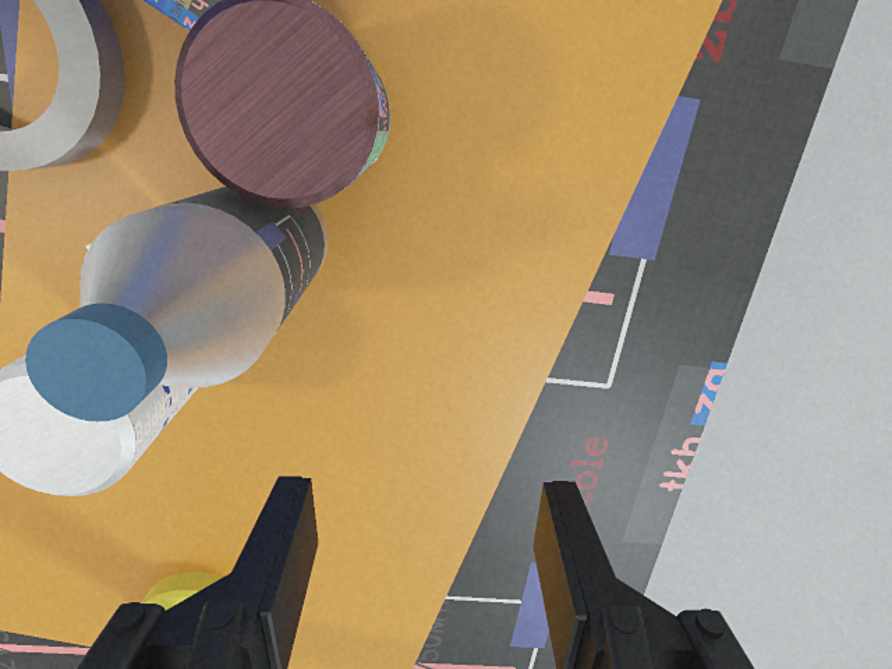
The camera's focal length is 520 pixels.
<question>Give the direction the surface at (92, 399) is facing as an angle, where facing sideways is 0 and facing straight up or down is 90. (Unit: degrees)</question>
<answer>90</answer>
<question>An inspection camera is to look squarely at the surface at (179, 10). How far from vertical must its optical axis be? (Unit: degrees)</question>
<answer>1</answer>
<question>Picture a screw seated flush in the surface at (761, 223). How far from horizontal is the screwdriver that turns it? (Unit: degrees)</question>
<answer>90</answer>
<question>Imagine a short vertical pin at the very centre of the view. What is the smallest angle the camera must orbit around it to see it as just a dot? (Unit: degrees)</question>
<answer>22</answer>
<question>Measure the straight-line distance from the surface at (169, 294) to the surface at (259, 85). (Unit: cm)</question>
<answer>8</answer>
